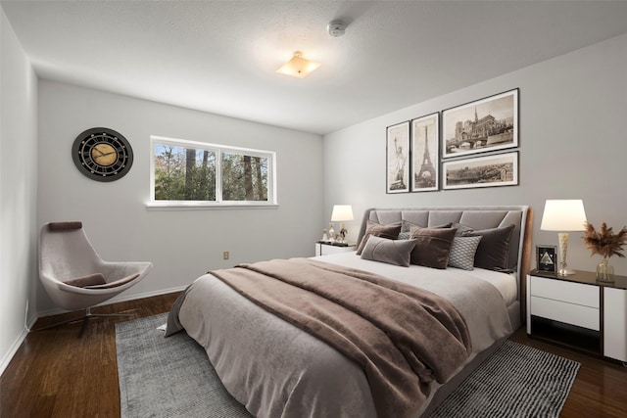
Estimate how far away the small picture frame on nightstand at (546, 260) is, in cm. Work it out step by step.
Edge pixels: (546, 245), (546, 272)
Real span ≈ 23.0 cm
Span in pixels = 272 − 245 = 27 px
Focal length ≈ 300 px
Distance from the camera = focal length × real span / span in pixels = 300 × 23.0 / 27 = 255.6 cm
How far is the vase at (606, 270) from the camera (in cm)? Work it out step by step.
Edge pixels: (606, 257), (606, 283)
Real span ≈ 18.9 cm
Span in pixels = 283 − 257 = 26 px
Distance from the camera = focal length × real span / span in pixels = 300 × 18.9 / 26 = 218.1 cm
